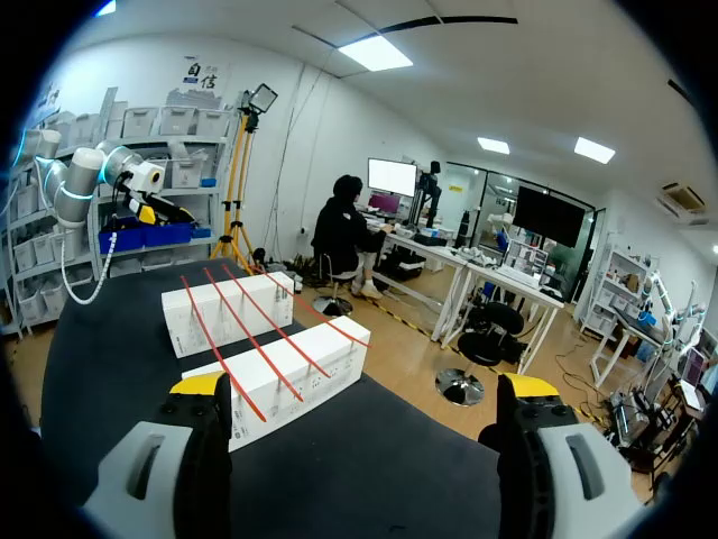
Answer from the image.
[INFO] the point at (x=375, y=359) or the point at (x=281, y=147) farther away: The point at (x=281, y=147).
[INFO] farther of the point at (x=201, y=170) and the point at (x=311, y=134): The point at (x=311, y=134).
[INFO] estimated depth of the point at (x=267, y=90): 1.29 m.
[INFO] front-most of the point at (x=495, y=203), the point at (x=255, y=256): The point at (x=255, y=256).
